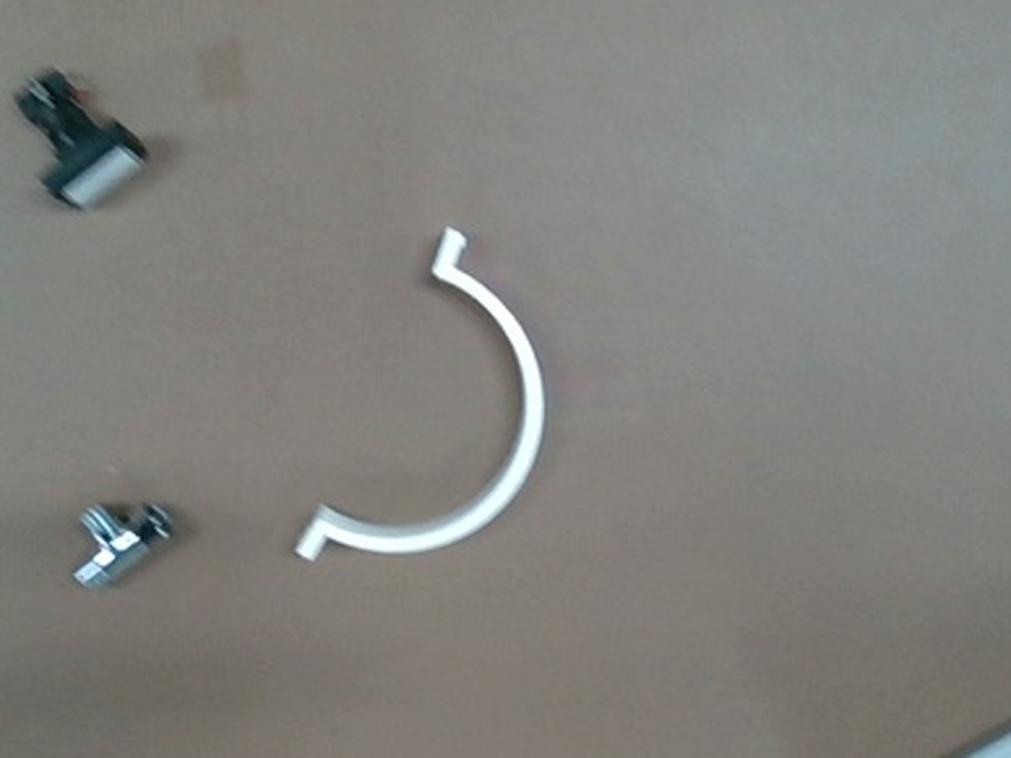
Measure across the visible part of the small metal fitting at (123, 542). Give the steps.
Physical size ≈ 3.9 cm
Edge pixels: (123, 506), (123, 574)
Size in pixels = 574 − 506 = 68 px
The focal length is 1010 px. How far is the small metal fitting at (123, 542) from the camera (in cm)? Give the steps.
Distance = focal length × physical size / size in pixels = 1010 × 3.9 / 68 = 57.9 cm
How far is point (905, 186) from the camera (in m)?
0.55
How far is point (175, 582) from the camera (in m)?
0.58
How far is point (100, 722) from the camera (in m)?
0.60
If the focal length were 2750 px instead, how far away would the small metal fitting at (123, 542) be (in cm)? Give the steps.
Distance = focal length × physical size / size in pixels = 2750 × 3.9 / 68 = 157.7 cm
